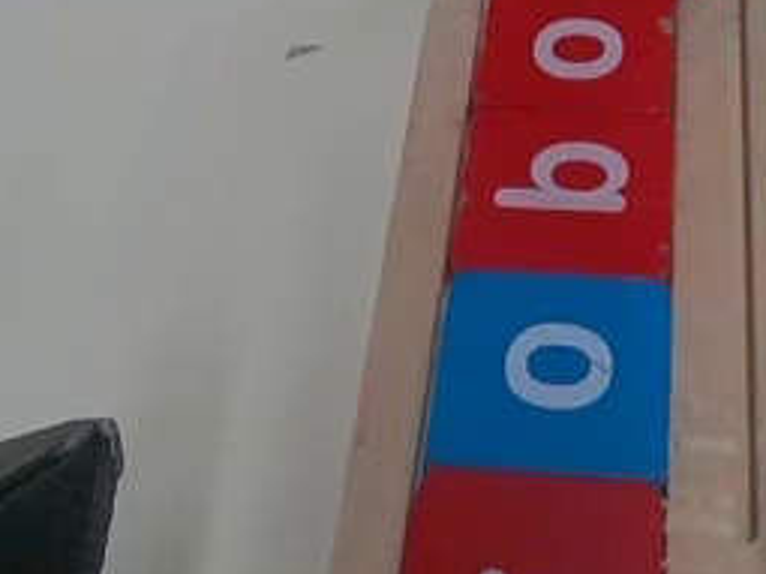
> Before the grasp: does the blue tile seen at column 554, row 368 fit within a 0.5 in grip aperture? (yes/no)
no
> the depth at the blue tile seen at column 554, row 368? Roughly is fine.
16 cm
